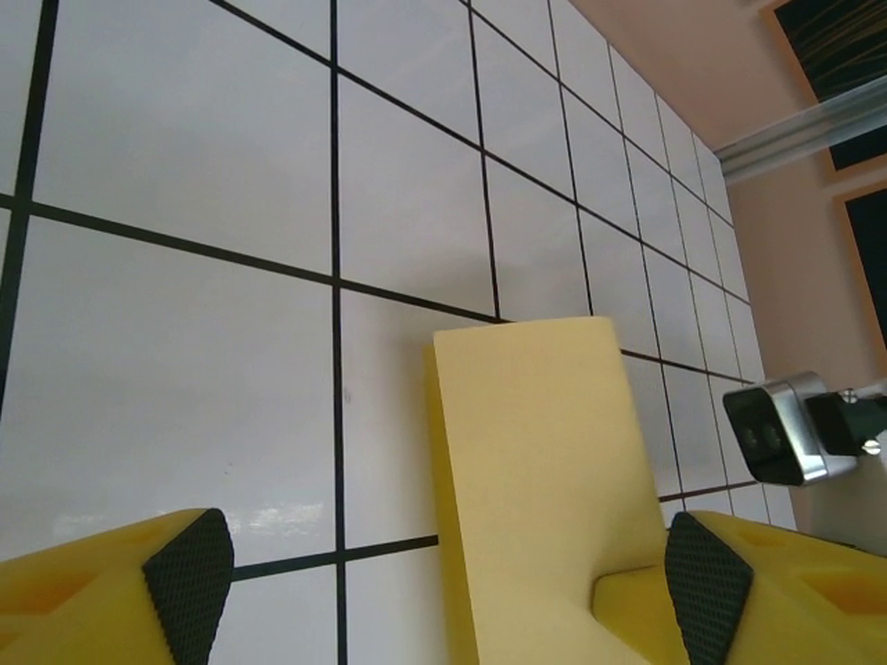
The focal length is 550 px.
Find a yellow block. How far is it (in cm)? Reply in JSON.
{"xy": [549, 504], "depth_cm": 21.5}
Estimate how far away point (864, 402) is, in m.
0.21
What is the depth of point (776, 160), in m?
0.71
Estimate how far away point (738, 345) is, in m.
0.58
